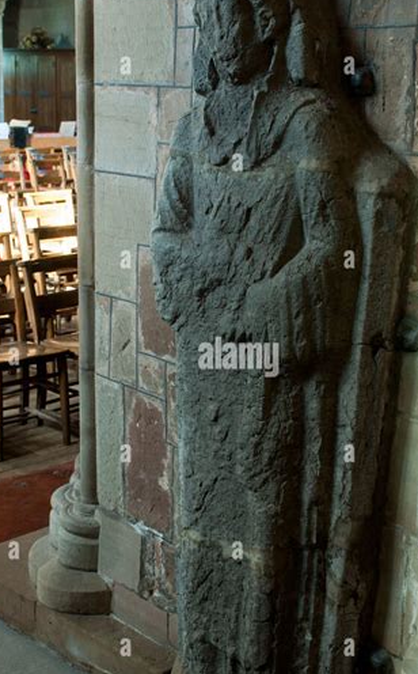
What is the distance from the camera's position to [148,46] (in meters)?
2.49

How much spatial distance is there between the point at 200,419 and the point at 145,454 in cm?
49

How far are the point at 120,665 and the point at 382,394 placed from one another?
119cm

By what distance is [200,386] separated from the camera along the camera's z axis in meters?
2.24

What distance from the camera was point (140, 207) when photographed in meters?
2.59

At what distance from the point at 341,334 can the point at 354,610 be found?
2.02ft

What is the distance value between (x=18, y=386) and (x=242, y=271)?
4.03 metres

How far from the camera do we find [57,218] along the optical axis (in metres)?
5.87

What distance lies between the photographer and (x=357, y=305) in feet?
6.56

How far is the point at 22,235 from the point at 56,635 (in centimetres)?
321

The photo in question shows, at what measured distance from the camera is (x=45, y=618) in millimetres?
2937

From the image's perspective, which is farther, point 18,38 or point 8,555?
point 18,38

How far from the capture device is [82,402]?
9.94 ft

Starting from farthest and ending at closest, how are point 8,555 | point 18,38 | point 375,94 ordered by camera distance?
point 18,38 > point 8,555 > point 375,94

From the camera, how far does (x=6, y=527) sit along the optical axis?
3780mm

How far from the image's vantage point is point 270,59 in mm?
2016

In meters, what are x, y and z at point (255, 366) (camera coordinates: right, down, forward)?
(0.10, 0.06, 2.09)

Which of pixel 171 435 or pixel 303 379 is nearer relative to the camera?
pixel 303 379

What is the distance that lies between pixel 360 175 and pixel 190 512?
0.88 metres

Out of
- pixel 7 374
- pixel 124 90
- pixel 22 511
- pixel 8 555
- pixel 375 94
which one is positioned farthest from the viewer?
pixel 7 374

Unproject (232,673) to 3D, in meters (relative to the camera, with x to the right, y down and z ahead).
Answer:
(0.06, 0.80, 2.32)

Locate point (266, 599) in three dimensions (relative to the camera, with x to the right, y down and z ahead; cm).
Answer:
(13, 58, 217)

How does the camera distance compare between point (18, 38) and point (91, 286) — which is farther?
point (18, 38)
